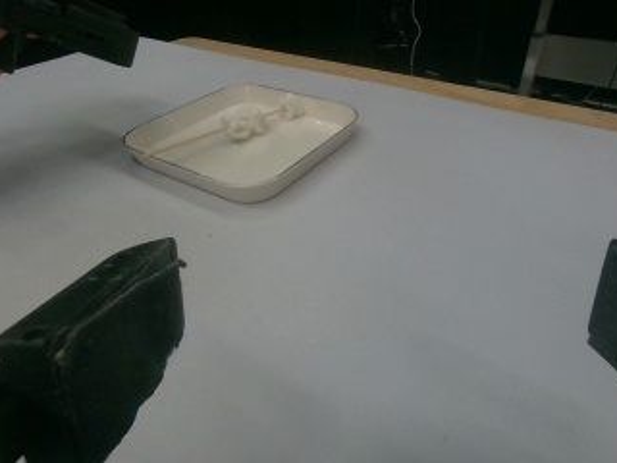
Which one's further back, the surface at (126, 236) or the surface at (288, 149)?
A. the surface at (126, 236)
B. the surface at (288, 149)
B
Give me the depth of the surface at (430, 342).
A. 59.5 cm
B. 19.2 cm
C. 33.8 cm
B
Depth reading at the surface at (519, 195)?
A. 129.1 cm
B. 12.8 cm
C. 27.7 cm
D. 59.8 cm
C
